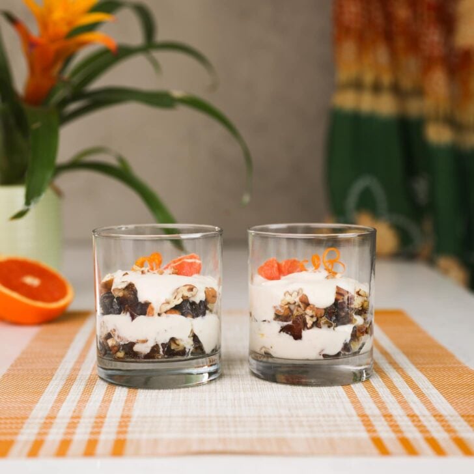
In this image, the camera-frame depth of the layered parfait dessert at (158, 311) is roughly 68 centimetres.
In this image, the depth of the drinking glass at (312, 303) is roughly 69 centimetres.
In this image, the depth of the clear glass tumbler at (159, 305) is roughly 68 centimetres.
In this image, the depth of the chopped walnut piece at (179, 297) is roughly 69 centimetres.
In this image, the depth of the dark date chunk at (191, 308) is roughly 69 centimetres.
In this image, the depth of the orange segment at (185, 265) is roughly 71 centimetres.
